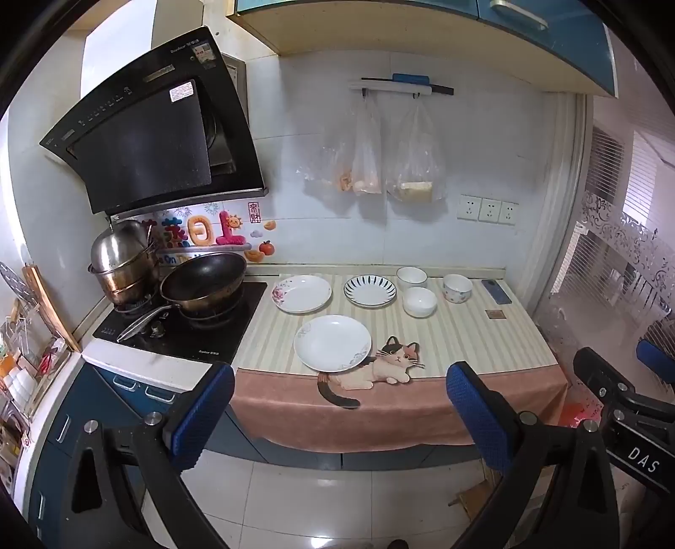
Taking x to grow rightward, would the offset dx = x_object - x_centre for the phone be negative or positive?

Positive.

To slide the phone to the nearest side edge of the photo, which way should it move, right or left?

Right.

